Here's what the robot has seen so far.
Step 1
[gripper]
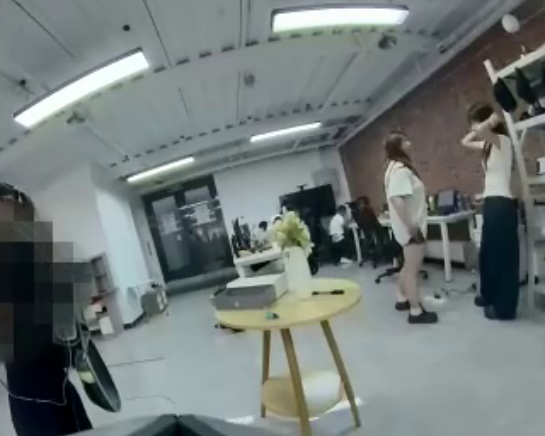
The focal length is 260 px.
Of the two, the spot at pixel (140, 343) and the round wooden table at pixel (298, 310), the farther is the spot at pixel (140, 343).
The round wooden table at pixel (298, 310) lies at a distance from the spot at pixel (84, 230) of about 12.4ft.
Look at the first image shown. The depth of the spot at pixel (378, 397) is 4.0ft.
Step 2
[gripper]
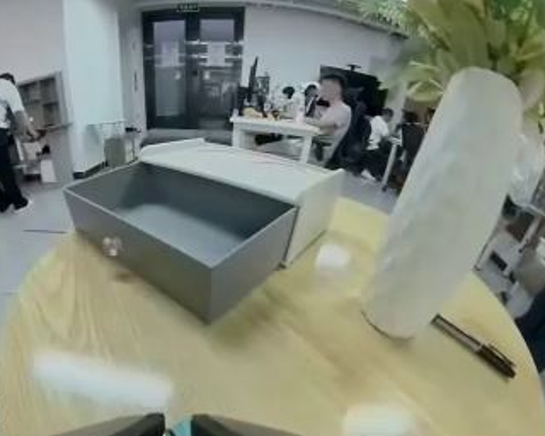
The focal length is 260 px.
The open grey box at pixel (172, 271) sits 0.6ft from the camera.
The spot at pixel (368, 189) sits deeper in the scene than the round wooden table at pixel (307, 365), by 12.1ft.
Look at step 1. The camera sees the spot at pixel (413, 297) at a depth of 7.1ft.
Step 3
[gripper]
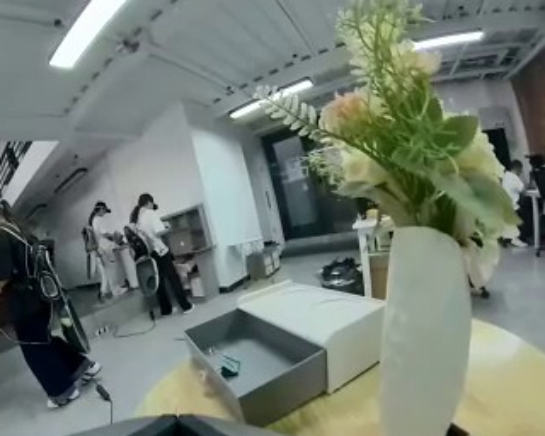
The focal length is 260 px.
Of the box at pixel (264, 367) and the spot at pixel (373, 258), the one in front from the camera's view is the box at pixel (264, 367).
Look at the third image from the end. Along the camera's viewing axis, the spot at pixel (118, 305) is 10.5ft out.
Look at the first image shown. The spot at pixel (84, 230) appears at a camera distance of 10.7ft.
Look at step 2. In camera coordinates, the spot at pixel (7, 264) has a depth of 3.4ft.
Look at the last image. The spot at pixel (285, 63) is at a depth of 11.7ft.
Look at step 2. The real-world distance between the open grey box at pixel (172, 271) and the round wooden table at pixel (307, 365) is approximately 0.4ft.
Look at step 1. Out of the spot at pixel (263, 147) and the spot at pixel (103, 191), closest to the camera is the spot at pixel (103, 191).
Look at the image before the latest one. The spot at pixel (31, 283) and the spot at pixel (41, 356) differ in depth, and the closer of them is the spot at pixel (41, 356).
